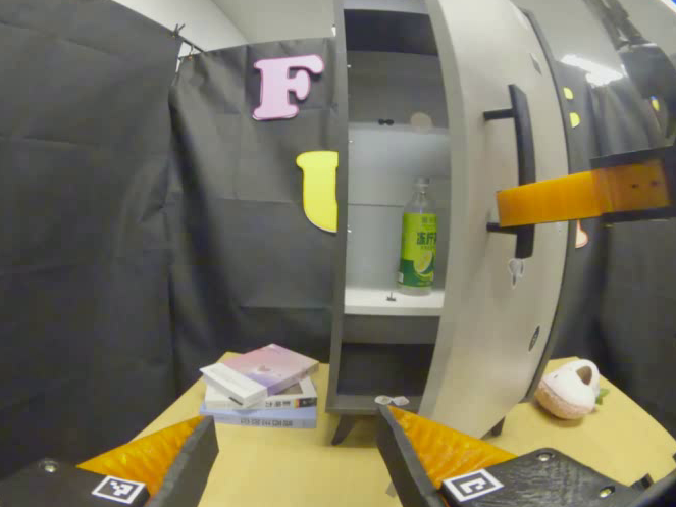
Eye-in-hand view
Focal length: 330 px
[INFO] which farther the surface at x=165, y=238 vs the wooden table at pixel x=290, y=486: the surface at x=165, y=238
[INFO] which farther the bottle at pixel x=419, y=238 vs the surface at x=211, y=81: the surface at x=211, y=81
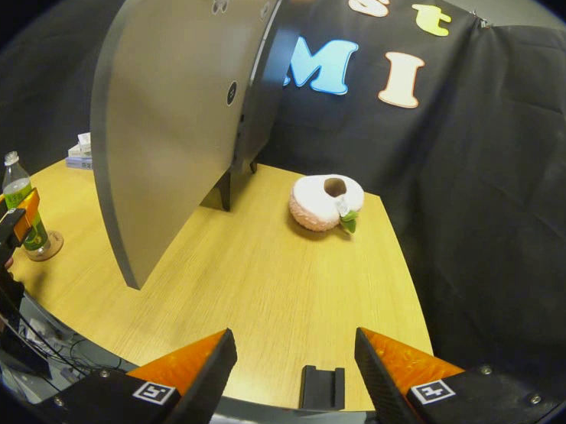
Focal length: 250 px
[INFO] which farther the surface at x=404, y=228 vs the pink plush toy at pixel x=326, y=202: the surface at x=404, y=228
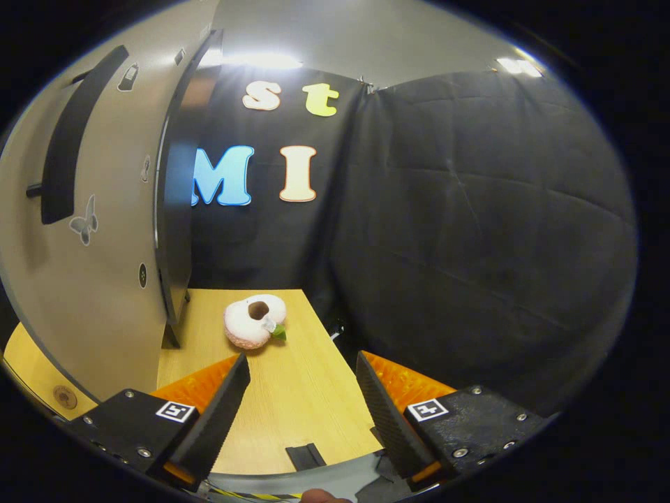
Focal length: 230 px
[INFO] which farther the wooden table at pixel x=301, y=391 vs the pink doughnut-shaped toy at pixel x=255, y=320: the pink doughnut-shaped toy
